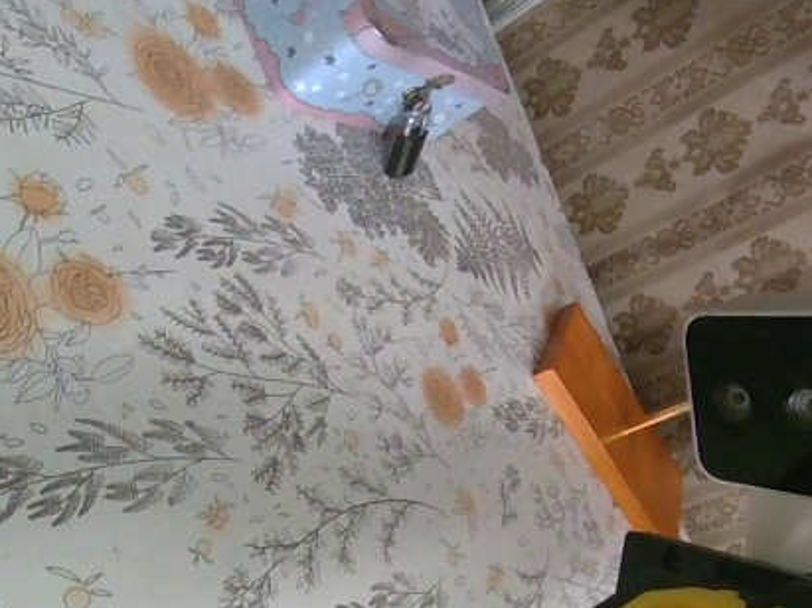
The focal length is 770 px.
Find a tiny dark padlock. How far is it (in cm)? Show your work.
Pixel: (407, 133)
Endpoints: (390, 176), (427, 83)
Size in the image = sqrt((427 - 390)**2 + (176 - 83)**2) = 100 px
Real size ~ 6.3 cm
Depth = focal length * real size / size in the image = 770 * 6.3 / 100 = 48.5 cm
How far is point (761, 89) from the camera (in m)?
0.746
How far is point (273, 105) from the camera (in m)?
0.430
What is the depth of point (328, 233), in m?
0.430
